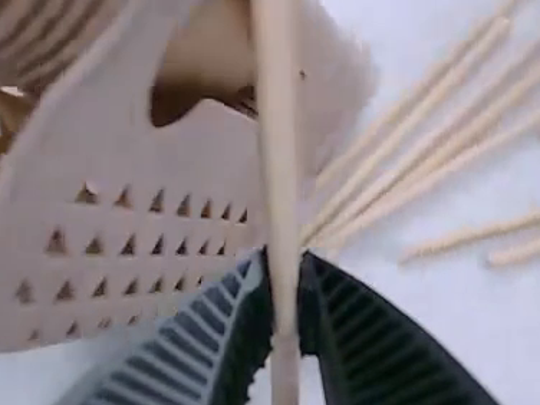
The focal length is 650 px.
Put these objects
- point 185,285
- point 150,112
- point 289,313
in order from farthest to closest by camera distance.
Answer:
point 185,285 > point 150,112 > point 289,313

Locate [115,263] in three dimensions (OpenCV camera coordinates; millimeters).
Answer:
(-44, 17, 192)

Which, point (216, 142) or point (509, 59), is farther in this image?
point (509, 59)

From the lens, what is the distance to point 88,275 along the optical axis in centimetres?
18.4

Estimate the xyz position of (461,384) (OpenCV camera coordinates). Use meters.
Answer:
(0.027, 0.026, 0.093)

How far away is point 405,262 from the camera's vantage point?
0.844 feet

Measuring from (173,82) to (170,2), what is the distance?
0.03m

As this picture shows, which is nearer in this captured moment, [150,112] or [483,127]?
[150,112]

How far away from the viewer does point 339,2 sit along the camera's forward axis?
0.903 ft

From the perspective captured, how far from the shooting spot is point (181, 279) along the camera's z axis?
0.24 metres

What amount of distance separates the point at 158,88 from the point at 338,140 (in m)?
0.12

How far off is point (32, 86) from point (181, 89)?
42mm

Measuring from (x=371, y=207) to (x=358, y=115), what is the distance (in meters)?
0.04

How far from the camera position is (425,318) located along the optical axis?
9.95 inches

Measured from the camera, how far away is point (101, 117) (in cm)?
14.8

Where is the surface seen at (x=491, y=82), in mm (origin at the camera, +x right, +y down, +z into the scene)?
(88, -47, 248)

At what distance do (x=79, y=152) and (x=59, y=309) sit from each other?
5.5cm

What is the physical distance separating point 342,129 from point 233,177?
6.8 centimetres

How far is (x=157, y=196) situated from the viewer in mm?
187

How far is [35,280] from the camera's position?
167 millimetres

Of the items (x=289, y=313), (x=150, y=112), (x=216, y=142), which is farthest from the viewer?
(x=216, y=142)

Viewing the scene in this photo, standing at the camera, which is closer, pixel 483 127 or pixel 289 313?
pixel 289 313

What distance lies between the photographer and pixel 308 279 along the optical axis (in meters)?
0.12
